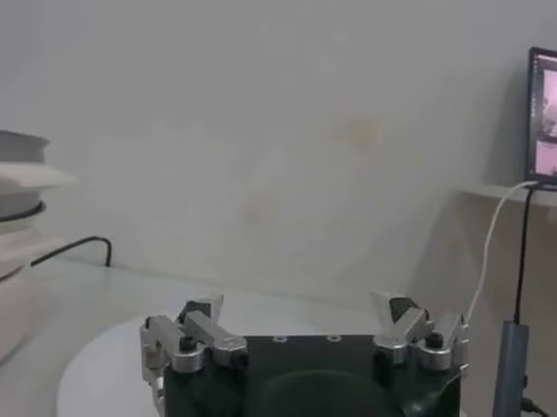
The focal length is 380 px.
d_depth(the point at column 532, row 151, the point at column 85, row 371) (centimetres): 25.5
depth to the point at column 56, row 145 (centimetres): 65.3
camera range to the point at column 530, row 74 (centimetres): 61.2
